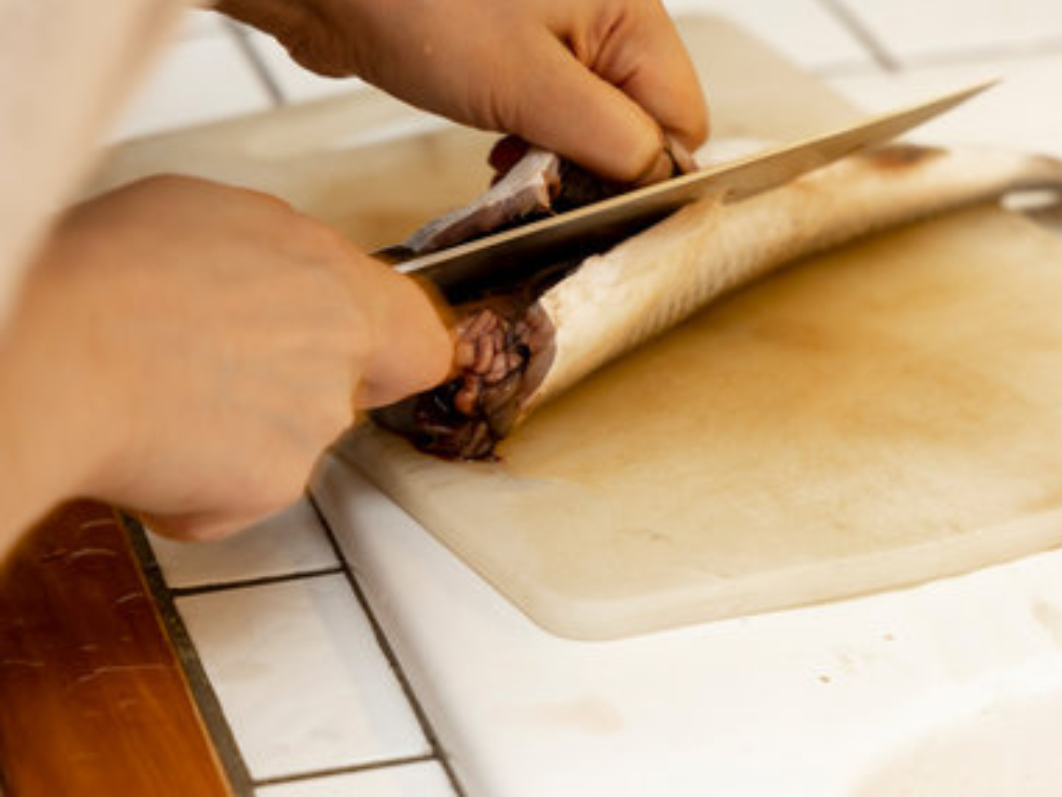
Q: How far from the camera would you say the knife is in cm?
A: The camera is 93.7 cm from the knife.
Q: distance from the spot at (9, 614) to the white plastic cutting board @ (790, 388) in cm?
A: ~24.4 cm
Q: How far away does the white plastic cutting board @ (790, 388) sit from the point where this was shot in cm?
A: 95.7 cm, roughly.
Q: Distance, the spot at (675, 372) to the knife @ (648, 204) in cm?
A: My estimate is 5.9 cm.
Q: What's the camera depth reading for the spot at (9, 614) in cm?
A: Estimated at 87.0 cm.
